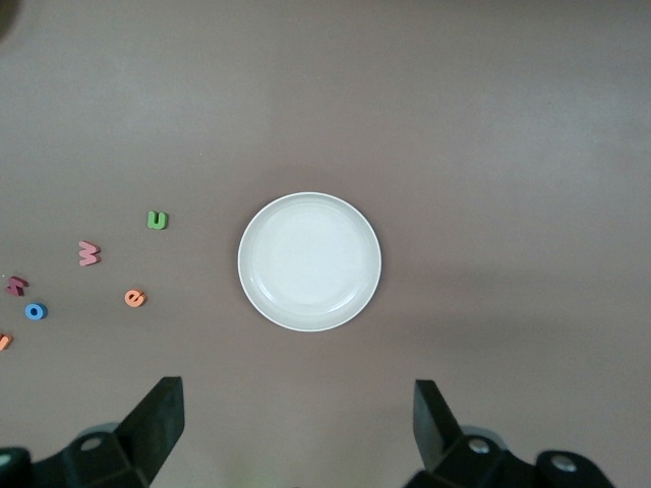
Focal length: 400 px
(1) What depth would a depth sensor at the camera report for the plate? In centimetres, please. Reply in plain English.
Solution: The plate sits about 56.4 centimeters away.
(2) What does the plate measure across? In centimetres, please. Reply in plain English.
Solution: About 19.8 centimeters across.
